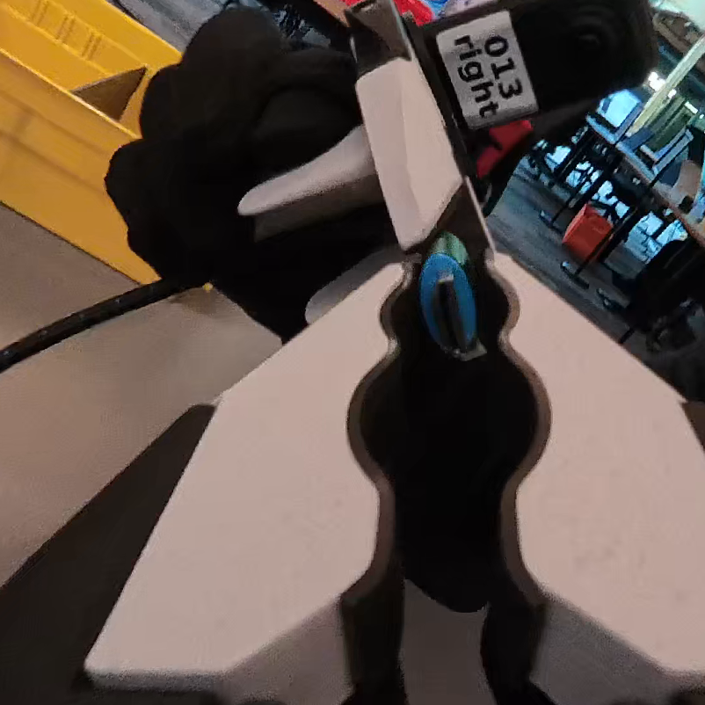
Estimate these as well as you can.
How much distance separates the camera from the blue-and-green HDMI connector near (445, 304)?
13.3 cm

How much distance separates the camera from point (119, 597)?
7.4 cm

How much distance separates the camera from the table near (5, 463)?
37.1 cm

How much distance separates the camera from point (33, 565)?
7.8 cm

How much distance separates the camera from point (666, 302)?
374.5 cm

